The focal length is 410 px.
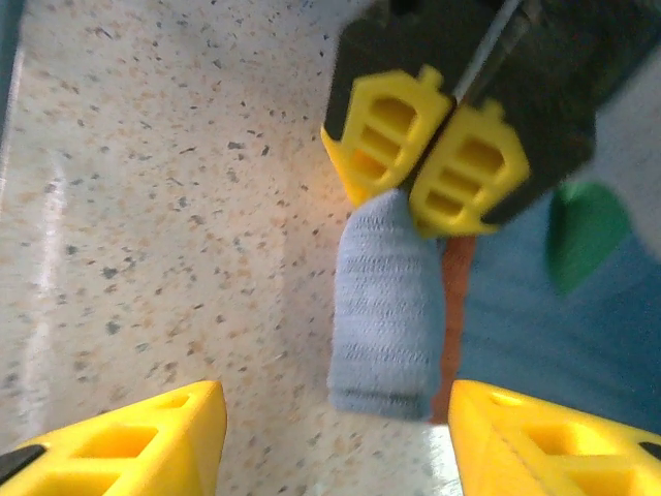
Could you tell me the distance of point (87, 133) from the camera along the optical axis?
0.128 meters

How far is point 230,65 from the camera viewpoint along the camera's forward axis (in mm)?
146

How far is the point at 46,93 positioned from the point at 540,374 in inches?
7.57

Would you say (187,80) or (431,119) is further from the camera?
(187,80)

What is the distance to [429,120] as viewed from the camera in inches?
3.32

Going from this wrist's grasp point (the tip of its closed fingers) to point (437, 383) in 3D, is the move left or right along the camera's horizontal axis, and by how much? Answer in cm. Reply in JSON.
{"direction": "right", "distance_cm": 2.6}

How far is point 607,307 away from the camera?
0.159m

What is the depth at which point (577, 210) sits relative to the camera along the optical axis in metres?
0.155

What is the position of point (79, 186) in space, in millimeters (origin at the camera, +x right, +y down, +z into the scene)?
(-79, -20, 125)

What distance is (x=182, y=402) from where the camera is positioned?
8.0 centimetres

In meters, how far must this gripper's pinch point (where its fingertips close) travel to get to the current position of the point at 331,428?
0.045

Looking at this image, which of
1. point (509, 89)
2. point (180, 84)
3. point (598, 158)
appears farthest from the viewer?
point (598, 158)

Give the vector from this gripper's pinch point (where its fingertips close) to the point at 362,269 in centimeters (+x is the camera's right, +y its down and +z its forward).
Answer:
(0.7, -3.0, 2.4)

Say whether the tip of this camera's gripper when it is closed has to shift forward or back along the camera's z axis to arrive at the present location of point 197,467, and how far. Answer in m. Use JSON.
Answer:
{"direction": "back", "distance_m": 0.017}

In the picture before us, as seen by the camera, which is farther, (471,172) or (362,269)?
(362,269)

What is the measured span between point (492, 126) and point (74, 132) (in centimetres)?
12.4

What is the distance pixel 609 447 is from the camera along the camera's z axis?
2.44 inches

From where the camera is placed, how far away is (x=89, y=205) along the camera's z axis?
12.4 centimetres

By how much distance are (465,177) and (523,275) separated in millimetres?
71

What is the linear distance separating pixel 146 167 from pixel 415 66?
3.73 inches

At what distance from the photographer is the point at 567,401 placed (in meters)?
0.147

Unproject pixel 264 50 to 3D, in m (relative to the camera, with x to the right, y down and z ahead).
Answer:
(-0.025, -0.076, 0.151)

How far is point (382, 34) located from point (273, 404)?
10.7cm

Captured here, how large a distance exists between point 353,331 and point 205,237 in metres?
0.058

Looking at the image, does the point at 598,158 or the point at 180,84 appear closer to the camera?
the point at 180,84

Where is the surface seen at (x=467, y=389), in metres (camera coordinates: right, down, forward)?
(0.028, 0.028, 0.083)

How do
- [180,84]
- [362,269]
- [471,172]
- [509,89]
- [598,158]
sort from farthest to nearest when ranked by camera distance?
[598,158]
[180,84]
[362,269]
[471,172]
[509,89]
